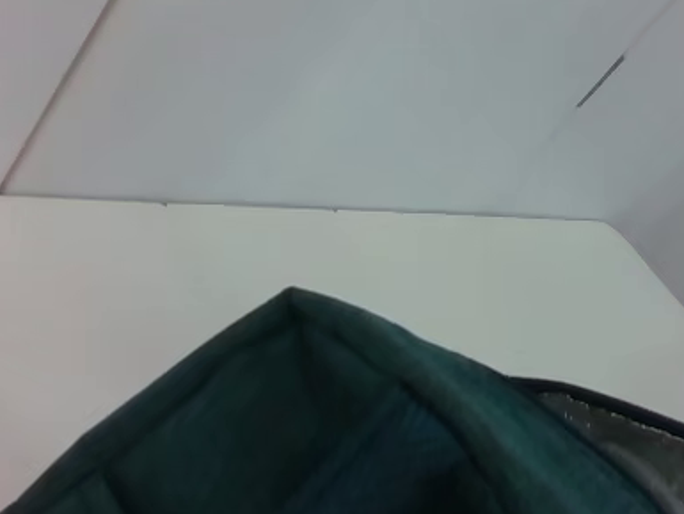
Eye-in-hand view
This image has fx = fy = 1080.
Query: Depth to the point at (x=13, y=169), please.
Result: Looks like 464 millimeters.
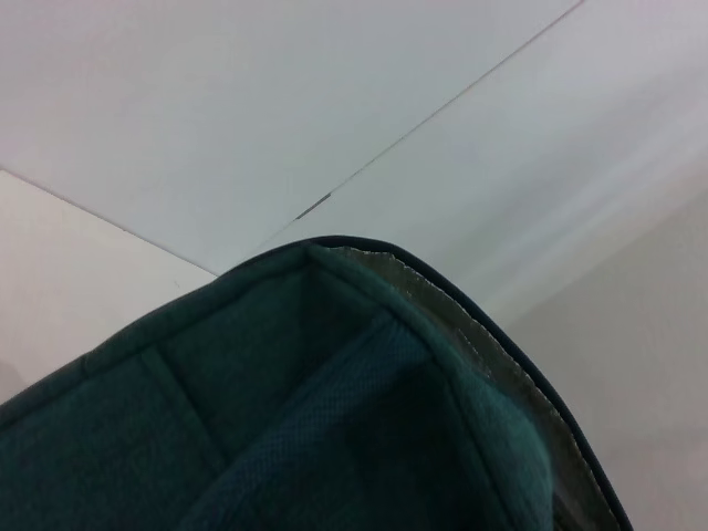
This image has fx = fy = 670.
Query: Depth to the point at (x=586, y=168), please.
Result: Looks like 1033 millimeters.
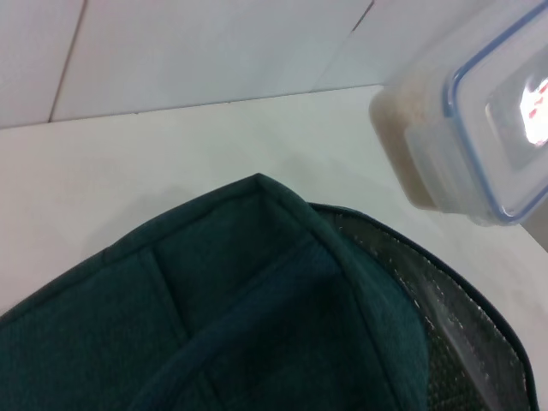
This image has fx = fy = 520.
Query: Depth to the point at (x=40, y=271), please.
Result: Looks like 373 millimeters.
